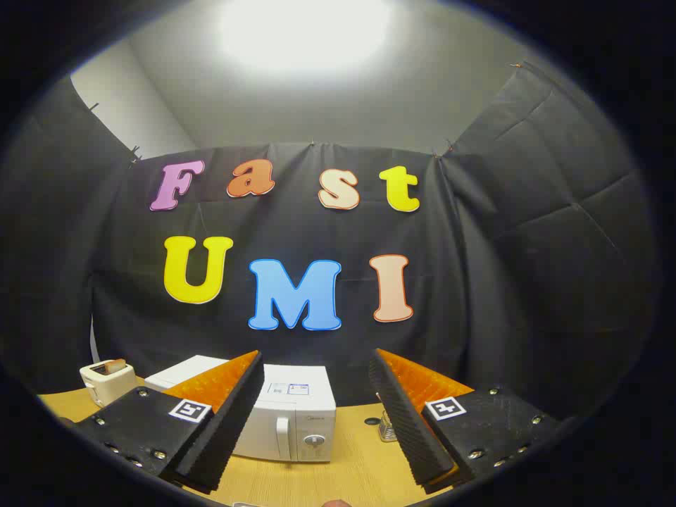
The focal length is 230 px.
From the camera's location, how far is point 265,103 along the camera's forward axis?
178.3 centimetres

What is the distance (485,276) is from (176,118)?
3151 millimetres

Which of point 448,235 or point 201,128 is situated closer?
point 448,235

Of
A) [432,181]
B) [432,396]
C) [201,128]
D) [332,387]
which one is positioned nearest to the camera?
[432,396]

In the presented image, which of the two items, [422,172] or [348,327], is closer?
[348,327]

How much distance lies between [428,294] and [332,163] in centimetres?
81.0

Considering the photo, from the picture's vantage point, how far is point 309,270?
2.764 feet

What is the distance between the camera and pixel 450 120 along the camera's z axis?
1843 millimetres

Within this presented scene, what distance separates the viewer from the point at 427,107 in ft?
5.706

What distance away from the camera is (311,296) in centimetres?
81.2

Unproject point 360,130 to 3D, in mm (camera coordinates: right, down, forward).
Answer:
(271, -1505, 2137)

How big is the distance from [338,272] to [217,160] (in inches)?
35.33

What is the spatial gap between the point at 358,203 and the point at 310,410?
882mm

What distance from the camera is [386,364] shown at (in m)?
0.124

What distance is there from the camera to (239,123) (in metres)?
1.996

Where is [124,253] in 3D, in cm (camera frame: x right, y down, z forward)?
(-98.1, -1.7, 73.0)

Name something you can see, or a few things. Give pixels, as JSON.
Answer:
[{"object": "wooden table", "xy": [355, 468]}]

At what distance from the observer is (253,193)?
0.930 metres
